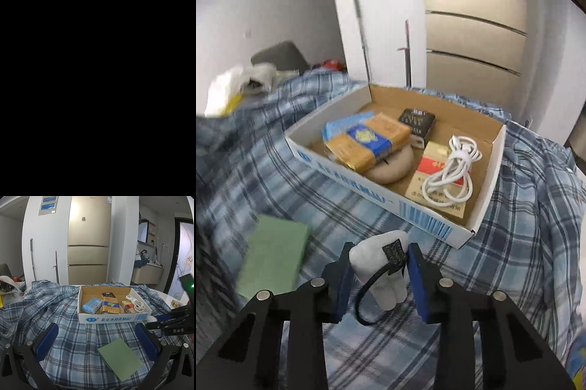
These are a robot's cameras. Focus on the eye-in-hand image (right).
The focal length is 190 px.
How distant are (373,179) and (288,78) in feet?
1.699

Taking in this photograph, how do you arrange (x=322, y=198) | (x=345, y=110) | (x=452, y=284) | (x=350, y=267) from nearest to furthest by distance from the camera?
(x=452, y=284) → (x=350, y=267) → (x=322, y=198) → (x=345, y=110)

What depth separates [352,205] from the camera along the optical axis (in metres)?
0.189

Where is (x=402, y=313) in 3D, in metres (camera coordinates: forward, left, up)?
(0.127, -0.011, -0.095)

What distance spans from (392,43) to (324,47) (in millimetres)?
2023

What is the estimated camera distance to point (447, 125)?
0.263m

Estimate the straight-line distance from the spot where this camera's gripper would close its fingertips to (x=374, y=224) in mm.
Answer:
50

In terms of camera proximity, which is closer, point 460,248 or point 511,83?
point 460,248

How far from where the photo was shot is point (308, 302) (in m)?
0.061

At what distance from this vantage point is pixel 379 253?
10.5 cm

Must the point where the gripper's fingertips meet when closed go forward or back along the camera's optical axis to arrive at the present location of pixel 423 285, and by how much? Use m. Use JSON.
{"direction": "back", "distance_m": 0.050}

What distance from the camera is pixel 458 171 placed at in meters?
0.158

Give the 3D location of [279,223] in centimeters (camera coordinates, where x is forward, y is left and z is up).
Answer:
(16.5, 11.6, -2.9)

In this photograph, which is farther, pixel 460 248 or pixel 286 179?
pixel 286 179

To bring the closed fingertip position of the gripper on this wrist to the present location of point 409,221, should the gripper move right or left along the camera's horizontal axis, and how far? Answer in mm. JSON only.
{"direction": "right", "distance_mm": 25}

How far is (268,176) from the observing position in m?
0.220

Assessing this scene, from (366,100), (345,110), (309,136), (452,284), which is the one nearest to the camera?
(452,284)

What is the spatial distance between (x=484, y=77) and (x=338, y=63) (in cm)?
255.3

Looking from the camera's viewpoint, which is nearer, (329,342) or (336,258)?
(329,342)

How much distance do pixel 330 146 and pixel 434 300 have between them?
172 mm

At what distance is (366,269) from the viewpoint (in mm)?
103

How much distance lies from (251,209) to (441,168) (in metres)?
0.235

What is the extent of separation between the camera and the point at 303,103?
0.300 metres

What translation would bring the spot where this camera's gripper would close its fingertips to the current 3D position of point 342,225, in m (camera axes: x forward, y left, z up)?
(0.047, 0.040, 0.010)

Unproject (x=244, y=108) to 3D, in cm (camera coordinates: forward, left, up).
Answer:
(27.8, 31.9, 19.8)

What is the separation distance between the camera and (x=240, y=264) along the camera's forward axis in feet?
0.473

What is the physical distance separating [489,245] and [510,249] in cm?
2.7
